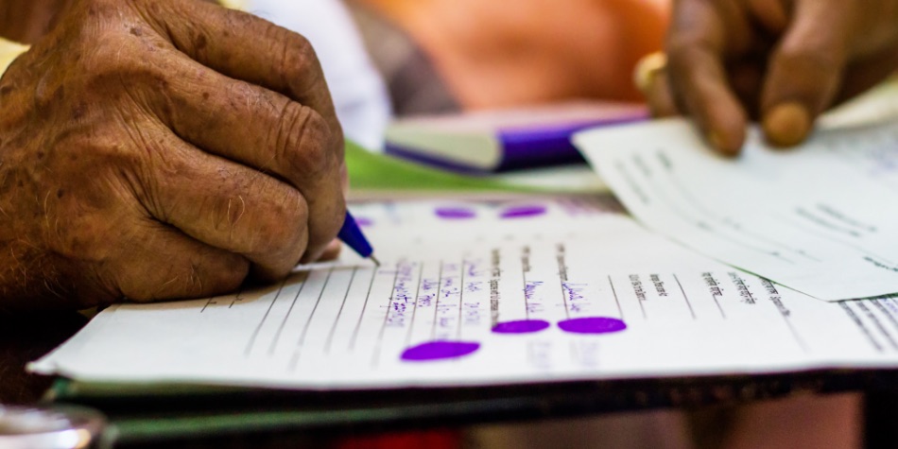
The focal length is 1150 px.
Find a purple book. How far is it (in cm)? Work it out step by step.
Position in the image: (505, 136)
Endpoints: (386, 149), (647, 115)
Size in pixels = sqrt((647 - 386)^2 + (149 - 115)^2) = 263 px
Real size: about 11.8 cm
Distance from the camera = focal length * real size / size in pixels = 1150 * 11.8 / 263 = 51.6 cm
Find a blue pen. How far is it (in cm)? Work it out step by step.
Position in the image: (355, 238)
Endpoints: (343, 220), (378, 266)
Size in pixels = sqrt((378 - 343)^2 + (266 - 220)^2) = 58 px
Real size: about 1.8 cm
Distance from the camera = focal length * real size / size in pixels = 1150 * 1.8 / 58 = 35.7 cm
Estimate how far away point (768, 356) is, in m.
0.27
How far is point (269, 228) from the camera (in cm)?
31.7
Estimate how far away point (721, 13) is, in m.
0.49
